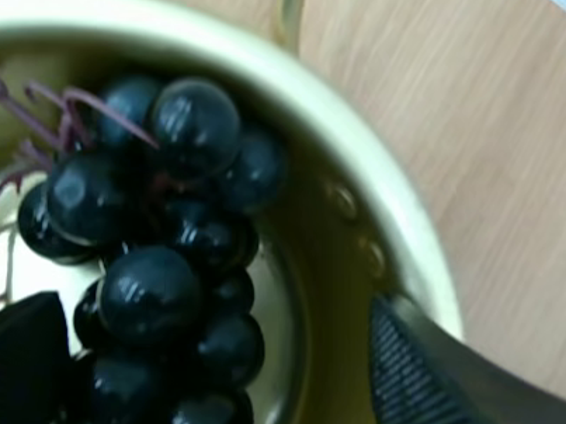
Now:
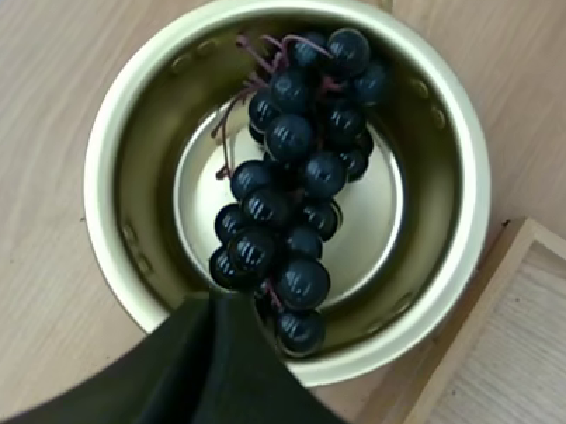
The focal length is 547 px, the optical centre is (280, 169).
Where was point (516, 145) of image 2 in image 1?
[467, 257]
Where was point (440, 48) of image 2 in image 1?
[363, 100]
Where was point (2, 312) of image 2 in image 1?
out of view
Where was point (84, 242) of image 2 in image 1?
out of view
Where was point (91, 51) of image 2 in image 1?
out of view
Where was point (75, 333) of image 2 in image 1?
out of view
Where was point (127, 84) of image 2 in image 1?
out of view
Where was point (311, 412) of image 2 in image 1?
on the gripper
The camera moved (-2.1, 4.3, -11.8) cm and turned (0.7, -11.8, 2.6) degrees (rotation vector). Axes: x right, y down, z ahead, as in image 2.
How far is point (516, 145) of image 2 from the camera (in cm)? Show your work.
Match in image 1: (467, 257)
Lens distortion: small
Corrected for the turn = (467, 257) rotated by (-0.7, 11.8, -2.6) degrees = (610, 261)
Disparity in y = 261 - 145 = 116 px
Pixels from centre = 261 - 169 = 92 px
Depth = (focal length * move down - pixels from centre * move ahead) / disparity = (547 * 4.3 - 92 * (-11.8)) / 116 = (2352.1 - (-1085.6)) / 116 = 3437.7 / 116 = 29.6 cm
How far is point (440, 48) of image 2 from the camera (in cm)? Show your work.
Match in image 1: (363, 100)
Lens distortion: small
Corrected for the turn = (363, 100) rotated by (-0.7, 11.8, -2.6) degrees = (480, 97)
Disparity in y = 97 - 48 = 49 px
Pixels from centre = 97 - 169 = -72 px
Depth = (focal length * move down - pixels from centre * move ahead) / disparity = (547 * 4.3 - (-72) * (-11.8)) / 49 = (2352.1 - 849.6) / 49 = 1502.5 / 49 = 30.7 cm
